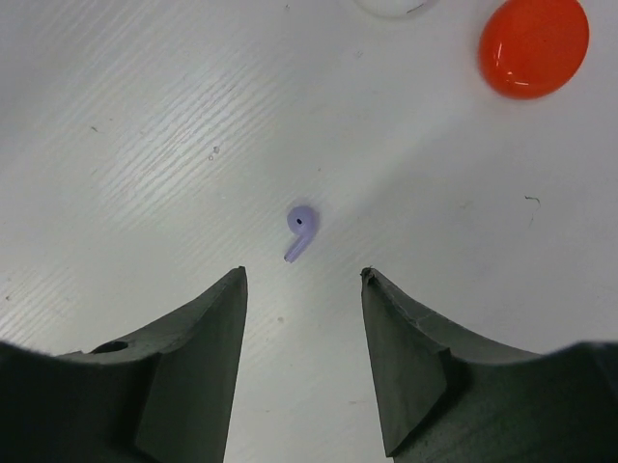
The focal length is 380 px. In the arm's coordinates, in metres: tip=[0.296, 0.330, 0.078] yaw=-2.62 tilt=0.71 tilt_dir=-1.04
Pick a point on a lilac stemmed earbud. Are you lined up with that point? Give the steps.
Lilac stemmed earbud: at (300, 231)
Where the gripper would land if lowered straight down: (305, 241)
Error right in the image ≈ -0.003 m
Error up in the image ≈ 0.007 m
Image right, in the arm's axes = (cos(yaw), sin(yaw)) = (cos(-2.62), sin(-2.62)) = (-0.867, -0.498)
Image up, in the arm's axes = (-sin(yaw), cos(yaw)) = (0.498, -0.867)
Move = error right × image right + error up × image up = -0.003 × (-0.867, -0.498) + 0.007 × (0.498, -0.867) = (0.006, -0.005) m
Goal = tip + move = (0.296, 0.330) + (0.006, -0.005) = (0.302, 0.325) m
Distance to move = √(0.006² + (-0.005)²) = 0.008 m
Lined up (within 0.02 m)? 0.008 < 0.02, so yes
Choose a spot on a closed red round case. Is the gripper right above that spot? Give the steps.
Closed red round case: at (532, 42)
Where the gripper would land if lowered straight down: (305, 241)
Error right in the image ≈ 0.106 m
Error up in the image ≈ 0.100 m
Image right, in the arm's axes = (cos(yaw), sin(yaw)) = (cos(-2.62), sin(-2.62)) = (-0.867, -0.498)
Image up, in the arm's axes = (-sin(yaw), cos(yaw)) = (0.498, -0.867)
Move = error right × image right + error up × image up = 0.106 × (-0.867, -0.498) + 0.100 × (0.498, -0.867) = (-0.042, -0.139) m
Goal = tip + move = (0.296, 0.330) + (-0.042, -0.139) = (0.254, 0.191) m
Distance to move = √((-0.042)² + (-0.139)²) = 0.145 m
Lined up (within 0.02 m)? 0.145 ≥ 0.02, so no
